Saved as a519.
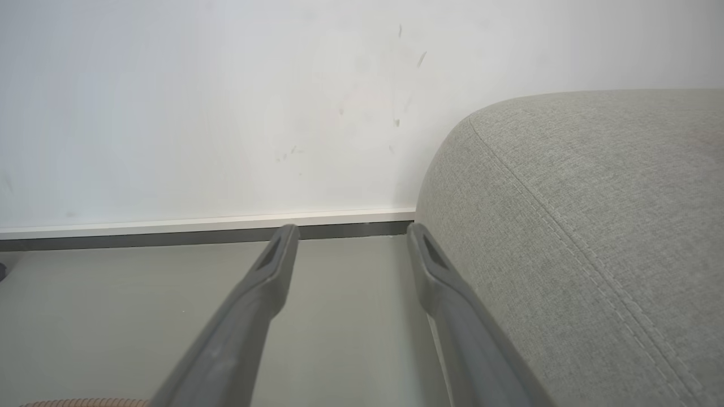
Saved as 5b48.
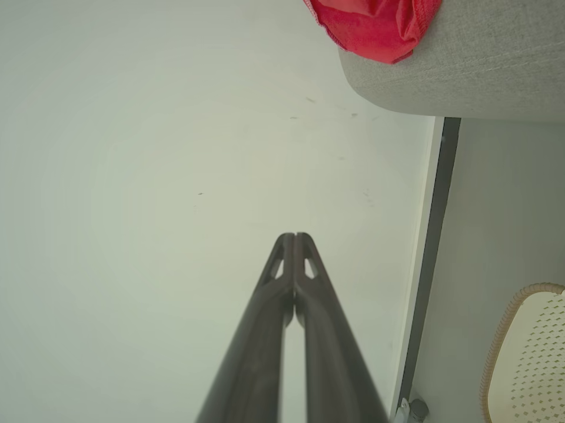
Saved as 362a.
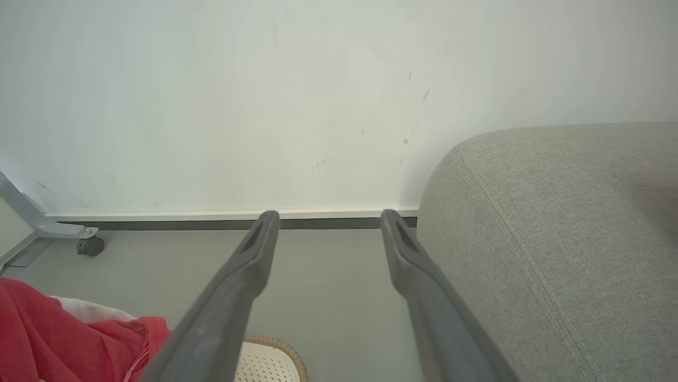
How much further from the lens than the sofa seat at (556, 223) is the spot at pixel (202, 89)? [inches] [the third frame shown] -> 11.4 inches
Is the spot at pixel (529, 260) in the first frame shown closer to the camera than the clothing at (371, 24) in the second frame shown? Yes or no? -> Yes
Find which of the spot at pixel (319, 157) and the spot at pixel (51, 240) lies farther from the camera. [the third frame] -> The spot at pixel (51, 240)
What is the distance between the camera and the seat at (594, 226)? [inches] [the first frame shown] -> 5.8 inches
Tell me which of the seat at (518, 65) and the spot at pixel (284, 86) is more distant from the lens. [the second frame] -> The spot at pixel (284, 86)
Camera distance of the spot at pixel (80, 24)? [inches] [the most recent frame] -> 17.8 inches
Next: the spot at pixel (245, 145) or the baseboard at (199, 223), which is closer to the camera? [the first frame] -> The spot at pixel (245, 145)
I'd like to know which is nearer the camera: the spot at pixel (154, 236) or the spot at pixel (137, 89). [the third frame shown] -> The spot at pixel (137, 89)
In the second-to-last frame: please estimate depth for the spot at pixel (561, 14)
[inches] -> 4.6 inches
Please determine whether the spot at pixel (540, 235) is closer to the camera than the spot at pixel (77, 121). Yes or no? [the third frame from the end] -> Yes
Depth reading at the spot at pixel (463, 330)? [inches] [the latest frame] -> 2.4 inches
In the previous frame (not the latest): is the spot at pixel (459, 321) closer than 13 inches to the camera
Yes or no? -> No
